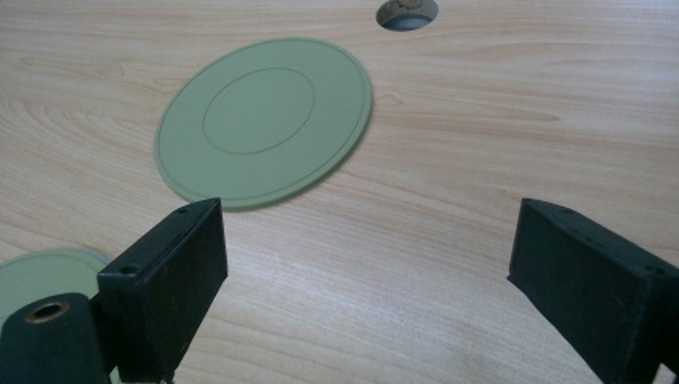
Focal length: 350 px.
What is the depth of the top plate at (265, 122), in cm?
24.4
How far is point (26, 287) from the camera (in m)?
0.19
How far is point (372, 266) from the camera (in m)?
0.18
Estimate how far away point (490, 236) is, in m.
0.17
